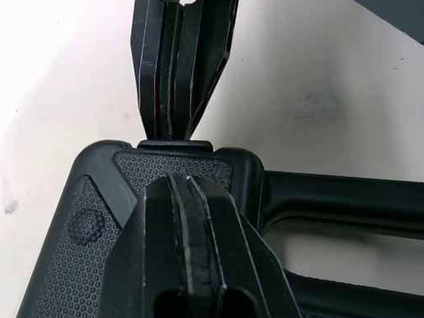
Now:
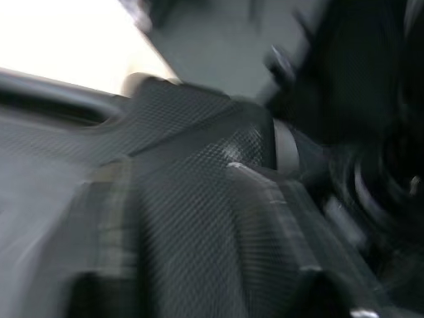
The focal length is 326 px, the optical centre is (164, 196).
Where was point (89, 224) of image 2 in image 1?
on the gripper
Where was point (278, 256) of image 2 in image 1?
on the gripper
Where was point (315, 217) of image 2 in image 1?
on the gripper
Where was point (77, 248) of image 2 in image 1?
on the gripper
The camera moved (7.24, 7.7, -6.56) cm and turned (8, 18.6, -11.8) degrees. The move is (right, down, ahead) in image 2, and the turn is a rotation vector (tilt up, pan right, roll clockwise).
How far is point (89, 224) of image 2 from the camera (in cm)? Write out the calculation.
Match in image 1: it moves with the camera, so can't triangulate
Depth by eye ~ 6.3 cm
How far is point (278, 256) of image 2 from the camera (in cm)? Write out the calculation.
Match in image 1: it moves with the camera, so can't triangulate
Depth by eye ~ 6.3 cm
